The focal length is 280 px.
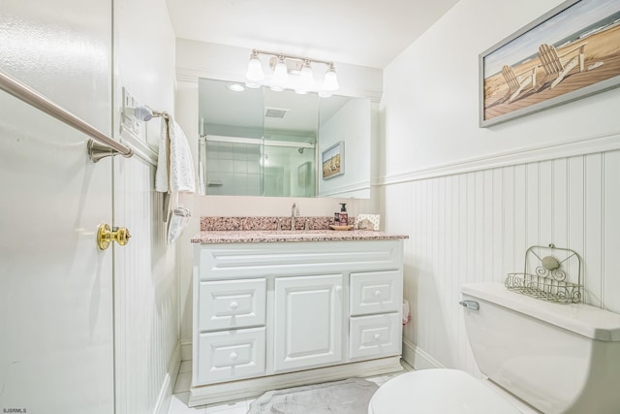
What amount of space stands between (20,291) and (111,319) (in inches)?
17.1

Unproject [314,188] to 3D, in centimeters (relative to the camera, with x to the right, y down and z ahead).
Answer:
(3, -14, 213)

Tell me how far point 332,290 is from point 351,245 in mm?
276

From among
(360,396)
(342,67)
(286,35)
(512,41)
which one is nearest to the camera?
(512,41)

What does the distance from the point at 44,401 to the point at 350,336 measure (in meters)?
1.43

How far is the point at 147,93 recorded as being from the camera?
1.18 m

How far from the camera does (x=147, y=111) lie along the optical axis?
0.97m

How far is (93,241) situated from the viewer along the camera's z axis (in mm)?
694

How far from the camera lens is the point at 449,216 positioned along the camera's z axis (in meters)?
1.60

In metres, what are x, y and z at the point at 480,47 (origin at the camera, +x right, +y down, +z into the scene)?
(0.85, -0.80, 1.42)

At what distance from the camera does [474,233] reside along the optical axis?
4.74ft

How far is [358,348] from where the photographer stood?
167cm

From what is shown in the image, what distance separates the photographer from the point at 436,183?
5.55 ft

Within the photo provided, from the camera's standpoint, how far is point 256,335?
1504 millimetres

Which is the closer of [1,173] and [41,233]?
[1,173]

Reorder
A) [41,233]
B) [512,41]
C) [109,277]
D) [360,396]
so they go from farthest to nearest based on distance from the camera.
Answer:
[360,396]
[512,41]
[109,277]
[41,233]

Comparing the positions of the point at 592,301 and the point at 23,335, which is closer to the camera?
the point at 23,335

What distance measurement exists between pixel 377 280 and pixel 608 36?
4.54ft

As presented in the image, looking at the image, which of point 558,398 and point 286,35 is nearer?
point 558,398

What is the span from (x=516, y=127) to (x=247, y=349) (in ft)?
5.50

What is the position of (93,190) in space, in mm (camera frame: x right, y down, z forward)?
(-532, -40, 695)

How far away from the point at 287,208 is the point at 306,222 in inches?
7.0

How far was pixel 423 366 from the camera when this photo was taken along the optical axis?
5.75 ft
